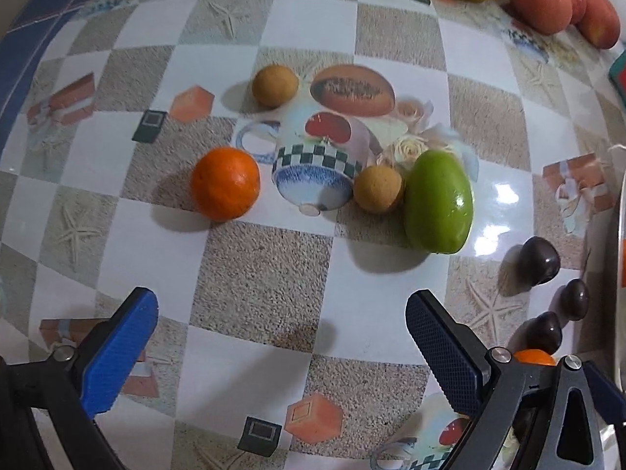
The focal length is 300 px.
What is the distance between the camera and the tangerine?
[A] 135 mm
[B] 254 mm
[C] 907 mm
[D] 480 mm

A

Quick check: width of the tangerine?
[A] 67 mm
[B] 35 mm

B

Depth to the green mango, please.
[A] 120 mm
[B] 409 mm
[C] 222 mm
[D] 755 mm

A

